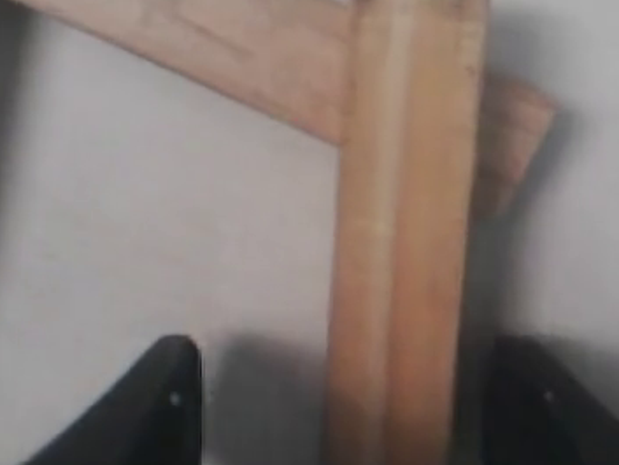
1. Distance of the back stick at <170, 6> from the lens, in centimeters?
12.2
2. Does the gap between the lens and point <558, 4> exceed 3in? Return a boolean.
True
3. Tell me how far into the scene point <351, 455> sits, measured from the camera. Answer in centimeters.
11.3
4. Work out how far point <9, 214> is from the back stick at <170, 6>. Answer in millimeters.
42
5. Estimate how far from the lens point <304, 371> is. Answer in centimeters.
13.3
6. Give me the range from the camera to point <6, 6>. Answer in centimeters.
13.0
